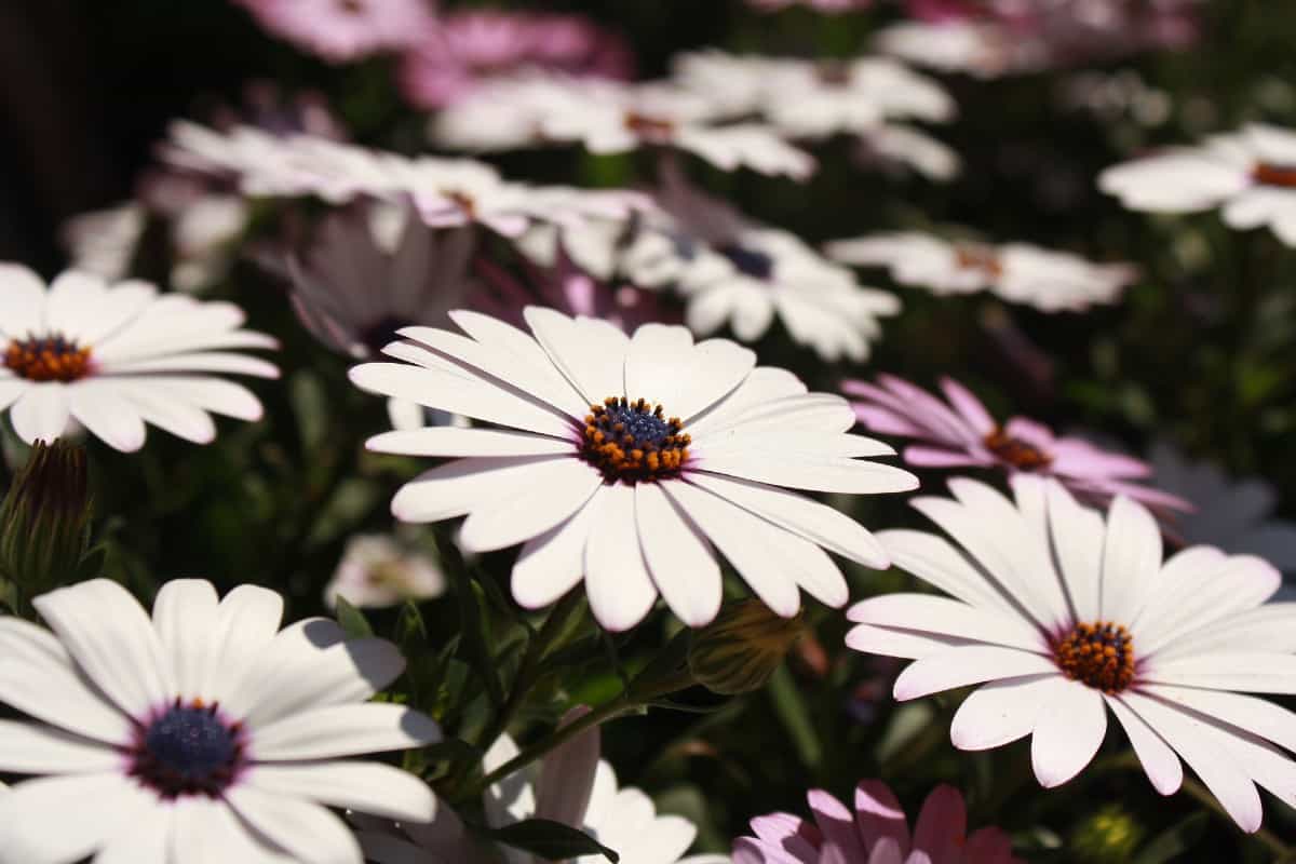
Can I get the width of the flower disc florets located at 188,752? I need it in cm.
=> It's about 1.2 cm across.
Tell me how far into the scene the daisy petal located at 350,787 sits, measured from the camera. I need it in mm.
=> I'd estimate 219 mm.
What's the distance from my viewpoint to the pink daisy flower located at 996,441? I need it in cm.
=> About 32.6 cm.
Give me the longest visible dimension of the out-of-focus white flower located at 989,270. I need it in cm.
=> That's around 6.0 cm.
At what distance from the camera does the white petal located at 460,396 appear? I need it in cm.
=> Maybe 25.4 cm.
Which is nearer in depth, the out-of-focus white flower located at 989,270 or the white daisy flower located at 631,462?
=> The white daisy flower is closest.
